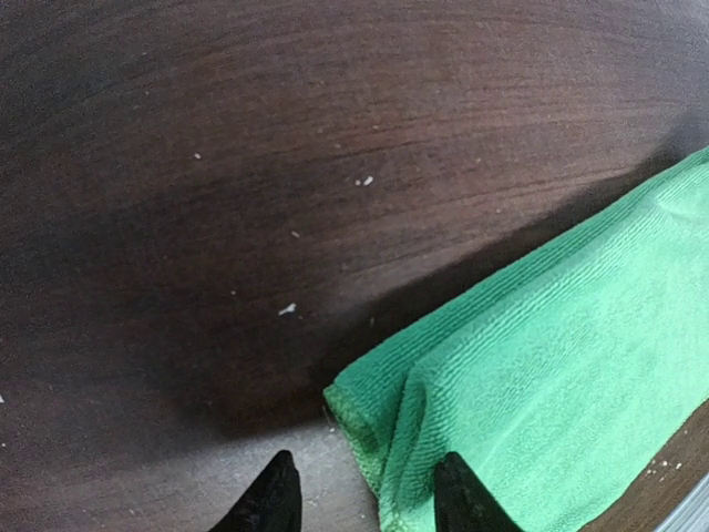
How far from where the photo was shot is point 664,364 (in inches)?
5.86

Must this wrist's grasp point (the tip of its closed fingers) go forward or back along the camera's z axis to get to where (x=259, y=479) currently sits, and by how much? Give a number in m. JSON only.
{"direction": "back", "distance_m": 0.017}

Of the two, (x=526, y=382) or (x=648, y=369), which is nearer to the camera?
(x=526, y=382)

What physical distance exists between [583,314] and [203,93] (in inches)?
6.11

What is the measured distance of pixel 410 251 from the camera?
0.12 m

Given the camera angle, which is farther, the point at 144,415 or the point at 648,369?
the point at 648,369

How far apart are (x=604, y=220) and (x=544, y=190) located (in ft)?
0.10

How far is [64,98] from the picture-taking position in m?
0.09

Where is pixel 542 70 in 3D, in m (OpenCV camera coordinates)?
(0.077, -0.089, 0.131)

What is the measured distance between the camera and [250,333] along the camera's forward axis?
11.2 centimetres

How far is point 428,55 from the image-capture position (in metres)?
0.12

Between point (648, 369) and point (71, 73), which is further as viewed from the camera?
point (648, 369)

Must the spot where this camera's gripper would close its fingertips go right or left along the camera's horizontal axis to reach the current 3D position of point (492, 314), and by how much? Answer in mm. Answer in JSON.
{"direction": "right", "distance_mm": 39}

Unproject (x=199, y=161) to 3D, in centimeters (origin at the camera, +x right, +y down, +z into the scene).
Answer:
(-5.1, -3.6, 10.4)

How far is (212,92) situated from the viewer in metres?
0.10

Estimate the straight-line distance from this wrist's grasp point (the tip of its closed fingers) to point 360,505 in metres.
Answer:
0.05

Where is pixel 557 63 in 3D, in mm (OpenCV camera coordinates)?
(87, -96, 133)

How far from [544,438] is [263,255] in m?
0.13

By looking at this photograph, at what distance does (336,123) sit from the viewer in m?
0.11

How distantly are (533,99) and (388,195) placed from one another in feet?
0.26

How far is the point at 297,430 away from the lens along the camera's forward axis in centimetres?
11.9

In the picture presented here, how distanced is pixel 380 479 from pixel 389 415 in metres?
0.03

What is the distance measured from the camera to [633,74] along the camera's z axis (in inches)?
5.78

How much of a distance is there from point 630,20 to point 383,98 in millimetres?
181

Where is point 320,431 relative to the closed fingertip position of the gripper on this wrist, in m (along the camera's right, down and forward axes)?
(-0.016, 0.000, 0.027)
